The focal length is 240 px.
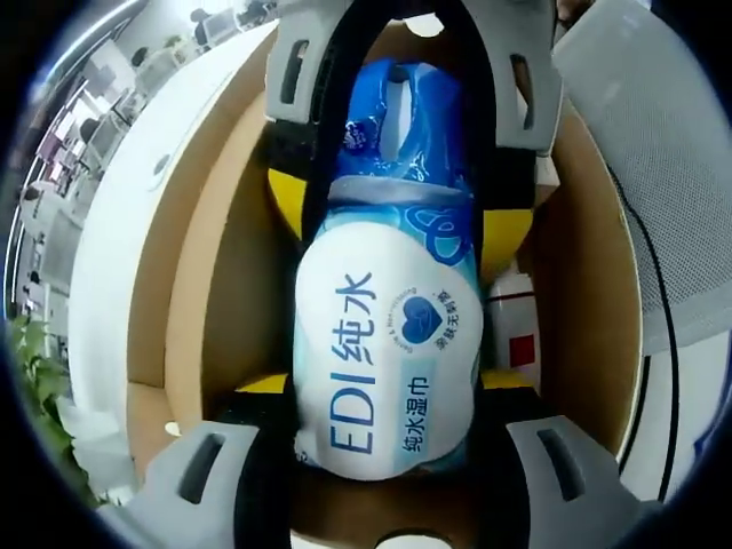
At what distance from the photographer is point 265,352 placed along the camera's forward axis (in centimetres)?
9.5

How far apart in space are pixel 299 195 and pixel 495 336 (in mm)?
115

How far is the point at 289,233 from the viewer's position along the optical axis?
112mm

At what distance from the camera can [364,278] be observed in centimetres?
9.2

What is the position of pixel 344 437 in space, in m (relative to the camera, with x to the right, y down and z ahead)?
(-0.013, 0.068, 0.079)

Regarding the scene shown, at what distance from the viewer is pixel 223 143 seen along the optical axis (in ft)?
0.652

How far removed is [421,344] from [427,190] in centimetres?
6.9

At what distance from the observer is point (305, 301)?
0.096m

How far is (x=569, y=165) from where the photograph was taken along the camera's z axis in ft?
0.296

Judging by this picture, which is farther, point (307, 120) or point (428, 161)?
point (428, 161)

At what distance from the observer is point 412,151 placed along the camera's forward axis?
11.0 cm

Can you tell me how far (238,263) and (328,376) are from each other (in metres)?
0.055

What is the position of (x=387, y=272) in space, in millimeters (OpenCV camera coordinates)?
(4, 3, 91)

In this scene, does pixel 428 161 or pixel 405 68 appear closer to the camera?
pixel 428 161

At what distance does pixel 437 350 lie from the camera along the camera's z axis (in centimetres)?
8.2

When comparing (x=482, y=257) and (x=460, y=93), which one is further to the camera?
(x=460, y=93)

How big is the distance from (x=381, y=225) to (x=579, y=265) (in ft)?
0.321

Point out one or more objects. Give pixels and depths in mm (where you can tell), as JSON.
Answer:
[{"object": "red label", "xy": [523, 341], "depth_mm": 106}, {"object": "white table", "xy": [126, 206]}, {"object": "shoe box", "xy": [206, 286], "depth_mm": 69}, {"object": "wet wipes pack", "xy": [389, 343], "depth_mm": 85}]
